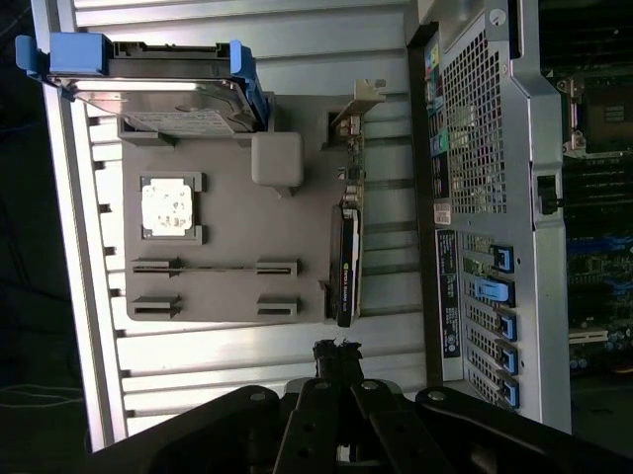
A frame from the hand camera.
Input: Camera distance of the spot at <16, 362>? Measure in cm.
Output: I'd say 120.9 centimetres.
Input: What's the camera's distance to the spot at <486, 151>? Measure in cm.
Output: Roughly 24.3 centimetres from the viewpoint.
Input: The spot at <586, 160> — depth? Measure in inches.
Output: Maybe 13.5 inches.
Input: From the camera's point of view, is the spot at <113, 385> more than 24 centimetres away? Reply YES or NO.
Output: YES
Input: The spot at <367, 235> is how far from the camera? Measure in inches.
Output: That's 14.4 inches.
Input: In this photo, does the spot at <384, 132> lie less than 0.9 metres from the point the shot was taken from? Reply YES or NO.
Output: YES
